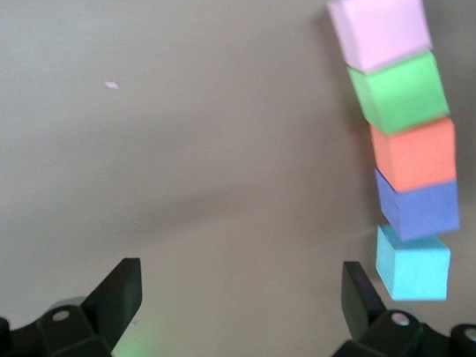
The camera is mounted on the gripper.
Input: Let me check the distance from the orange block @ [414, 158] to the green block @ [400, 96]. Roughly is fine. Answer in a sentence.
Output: The estimated distance from the green block @ [400, 96] to the orange block @ [414, 158] is 0.07 m.
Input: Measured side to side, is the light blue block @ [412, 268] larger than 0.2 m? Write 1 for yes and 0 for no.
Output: 0
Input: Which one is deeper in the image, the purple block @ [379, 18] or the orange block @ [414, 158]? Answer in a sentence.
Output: Given the orange block @ [414, 158] and the purple block @ [379, 18], the farther one from the lens is the orange block.
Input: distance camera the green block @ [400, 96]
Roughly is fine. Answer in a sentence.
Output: The distance from the camera to the green block @ [400, 96] is 0.30 m.
